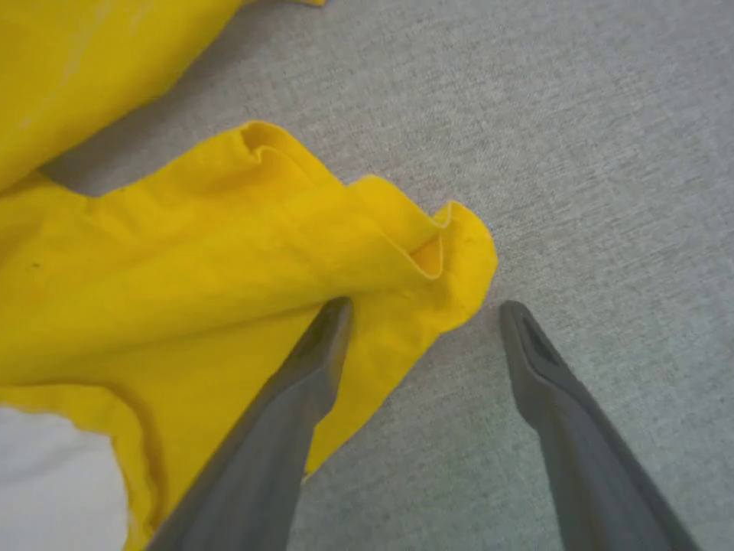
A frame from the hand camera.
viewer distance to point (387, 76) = 0.115 m
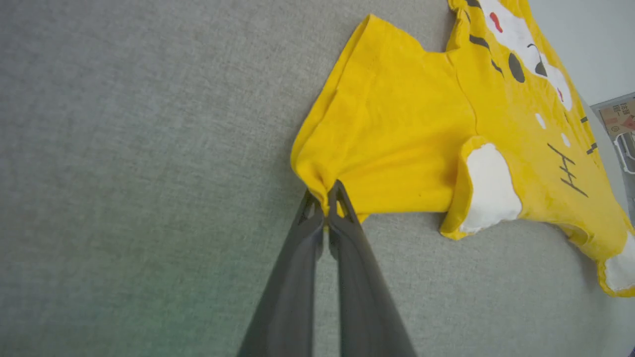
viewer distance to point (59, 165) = 0.084 m
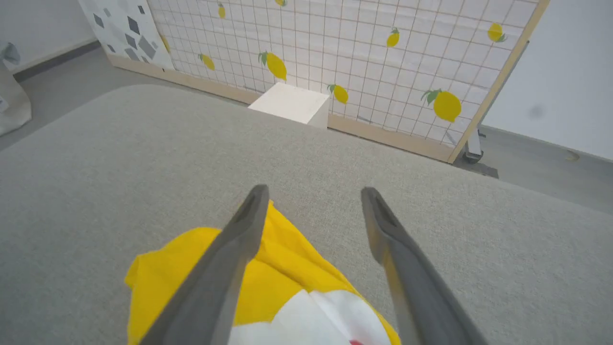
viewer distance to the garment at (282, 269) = 0.173 m
